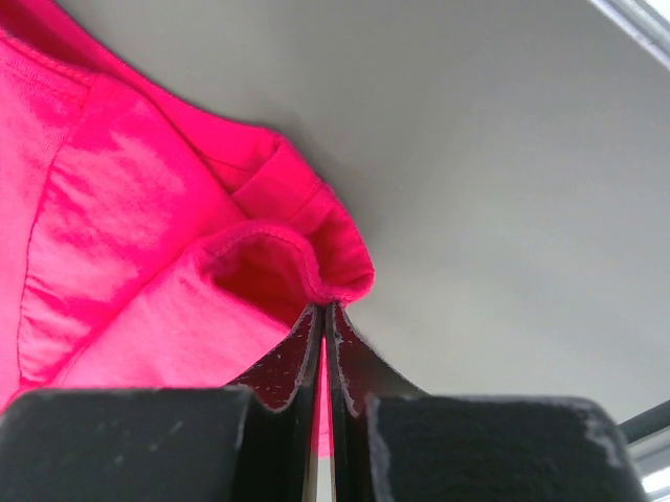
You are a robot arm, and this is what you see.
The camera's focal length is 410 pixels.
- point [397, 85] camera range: 0.13 metres
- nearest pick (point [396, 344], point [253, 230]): point [253, 230]
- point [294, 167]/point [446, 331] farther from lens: point [446, 331]
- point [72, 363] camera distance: 0.21 metres
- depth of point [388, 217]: 0.16 metres
